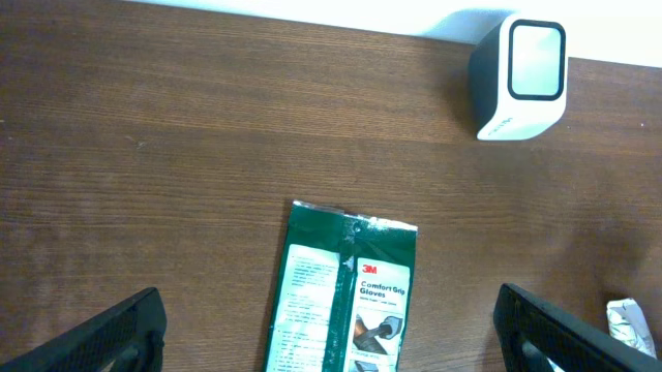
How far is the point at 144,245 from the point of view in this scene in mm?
316

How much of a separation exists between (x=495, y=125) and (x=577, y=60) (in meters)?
0.231

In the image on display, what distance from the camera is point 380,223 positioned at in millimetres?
363

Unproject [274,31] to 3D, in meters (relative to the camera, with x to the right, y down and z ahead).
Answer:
(-0.069, -0.187, 0.402)

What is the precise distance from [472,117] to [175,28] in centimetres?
37.1

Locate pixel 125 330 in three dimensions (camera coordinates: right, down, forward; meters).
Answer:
(-0.048, 0.034, 0.078)

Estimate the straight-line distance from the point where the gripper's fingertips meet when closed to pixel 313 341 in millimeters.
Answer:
247

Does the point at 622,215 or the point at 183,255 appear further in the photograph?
the point at 622,215

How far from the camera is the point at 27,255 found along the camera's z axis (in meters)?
0.295

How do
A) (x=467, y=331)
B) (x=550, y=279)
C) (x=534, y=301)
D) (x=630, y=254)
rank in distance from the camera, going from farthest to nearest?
(x=630, y=254) → (x=550, y=279) → (x=467, y=331) → (x=534, y=301)

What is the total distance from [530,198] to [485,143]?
0.087 metres

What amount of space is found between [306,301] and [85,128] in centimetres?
27.9

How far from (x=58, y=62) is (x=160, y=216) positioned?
0.646ft

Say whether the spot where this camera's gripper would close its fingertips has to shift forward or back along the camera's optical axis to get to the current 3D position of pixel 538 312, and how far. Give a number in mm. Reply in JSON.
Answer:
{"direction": "back", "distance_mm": 17}

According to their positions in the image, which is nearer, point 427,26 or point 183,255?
point 183,255

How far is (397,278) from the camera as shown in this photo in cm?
34.7

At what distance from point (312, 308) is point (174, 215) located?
163 mm

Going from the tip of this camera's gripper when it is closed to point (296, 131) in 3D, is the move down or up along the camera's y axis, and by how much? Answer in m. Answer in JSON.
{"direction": "up", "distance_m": 0.095}

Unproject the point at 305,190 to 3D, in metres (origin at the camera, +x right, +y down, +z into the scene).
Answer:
(-0.028, 0.004, 0.360)

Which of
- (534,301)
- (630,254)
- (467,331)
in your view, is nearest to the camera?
(534,301)

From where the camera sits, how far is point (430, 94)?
423 mm

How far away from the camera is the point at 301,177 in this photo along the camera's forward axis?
36.3cm

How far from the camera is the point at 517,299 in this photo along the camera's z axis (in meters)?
0.085

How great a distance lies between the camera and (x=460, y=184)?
399mm

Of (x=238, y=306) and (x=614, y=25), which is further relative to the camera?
(x=614, y=25)

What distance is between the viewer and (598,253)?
0.411m

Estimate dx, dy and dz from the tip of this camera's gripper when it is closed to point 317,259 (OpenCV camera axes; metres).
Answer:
(-0.014, 0.039, 0.241)
